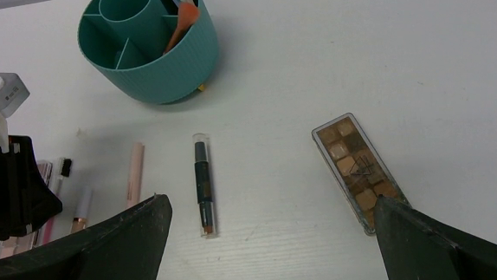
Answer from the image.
After an up-down flip of the picture, where would the brown palette sit relative to the teal divided cup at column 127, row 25: right or left? Right.
To pan the camera from the teal divided cup toward the brown palette, which way should it turn, left or right? Right.
Were the photo printed and hung upside down on a wall, which of the brown palette or the teal divided cup would be seen nearer the ceiling? The brown palette.
